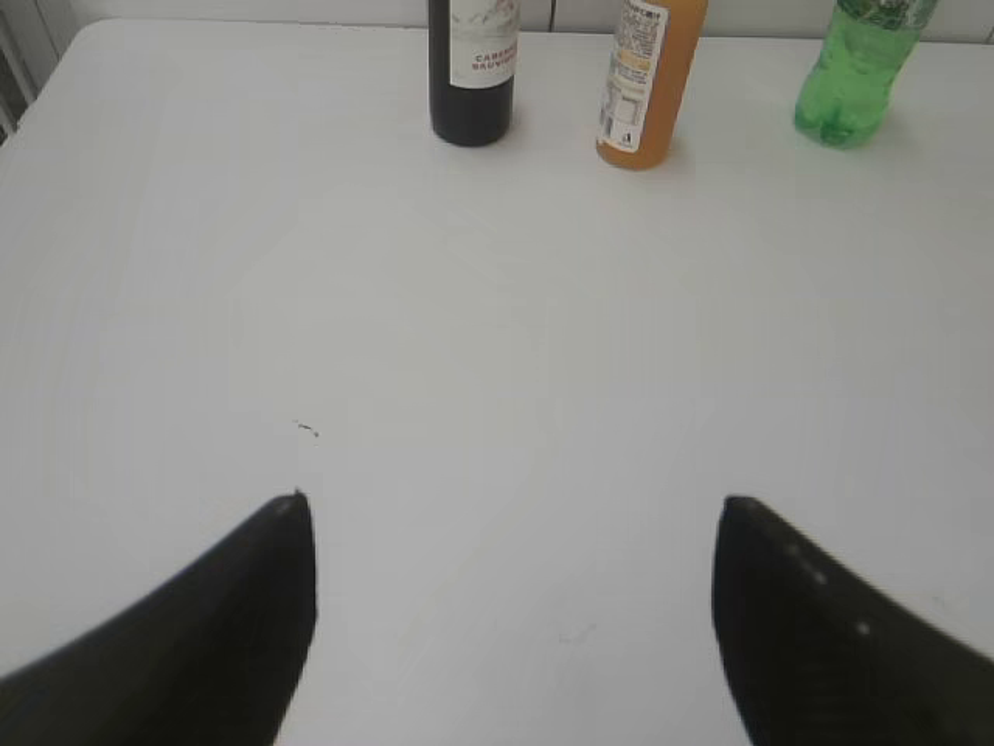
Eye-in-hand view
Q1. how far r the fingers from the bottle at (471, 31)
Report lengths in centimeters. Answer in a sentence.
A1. That's about 41.6 cm.

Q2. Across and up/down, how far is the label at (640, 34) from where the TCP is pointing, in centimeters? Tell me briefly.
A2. Approximately 7.8 cm right and 8.9 cm up.

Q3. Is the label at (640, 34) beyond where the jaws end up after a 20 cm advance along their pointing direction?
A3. Yep.

